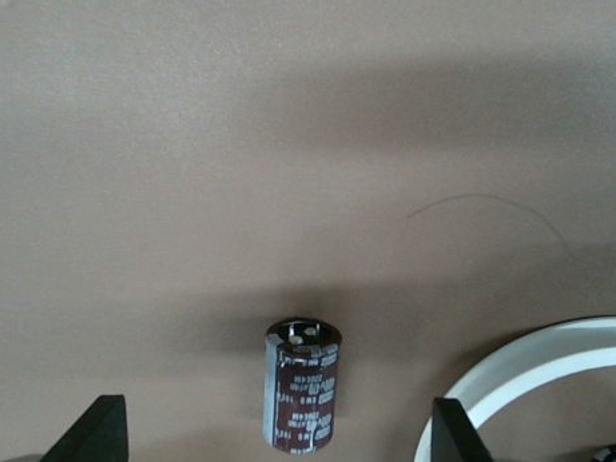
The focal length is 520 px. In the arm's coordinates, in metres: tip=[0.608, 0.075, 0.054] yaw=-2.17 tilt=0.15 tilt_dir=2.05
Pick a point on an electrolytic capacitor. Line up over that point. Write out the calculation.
Electrolytic capacitor: pixel (301, 387)
Where the gripper would land: (290, 375)
Gap right in the image ≈ 0.003 m
Gap up in the image ≈ -0.005 m
Image right, in the arm's axes = (cos(yaw), sin(yaw)) = (cos(-2.17), sin(-2.17)) = (-0.564, -0.826)
Image up, in the arm's axes = (-sin(yaw), cos(yaw)) = (0.826, -0.564)
Move = gap right · image right + gap up · image up = 0.003 · (-0.564, -0.826) + (-0.005) · (0.826, -0.564) = (-0.006, 0.000) m
Target = tip + move = (0.608, 0.075) + (-0.006, 0.000) = (0.602, 0.075) m
Distance to move = √((-0.006)² + 0.000²) = 0.006 m
Lined up before moving (within 0.02 m)? 0.006 < 0.02, so yes
